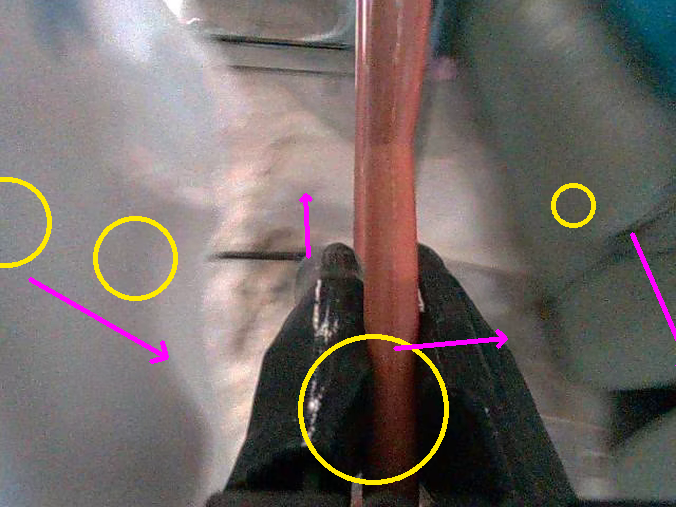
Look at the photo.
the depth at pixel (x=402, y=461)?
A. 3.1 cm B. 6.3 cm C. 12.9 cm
B
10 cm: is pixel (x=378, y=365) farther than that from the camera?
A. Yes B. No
B
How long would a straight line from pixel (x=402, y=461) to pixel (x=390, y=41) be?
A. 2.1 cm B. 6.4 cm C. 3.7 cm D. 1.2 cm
B
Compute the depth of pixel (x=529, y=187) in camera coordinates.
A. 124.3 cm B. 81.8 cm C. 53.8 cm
B
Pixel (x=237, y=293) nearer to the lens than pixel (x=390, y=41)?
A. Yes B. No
B
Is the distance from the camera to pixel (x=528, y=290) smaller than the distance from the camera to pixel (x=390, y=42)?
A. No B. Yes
A
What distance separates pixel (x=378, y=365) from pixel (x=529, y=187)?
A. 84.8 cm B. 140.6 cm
A
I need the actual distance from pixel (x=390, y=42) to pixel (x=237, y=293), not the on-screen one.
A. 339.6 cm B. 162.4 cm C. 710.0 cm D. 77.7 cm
D
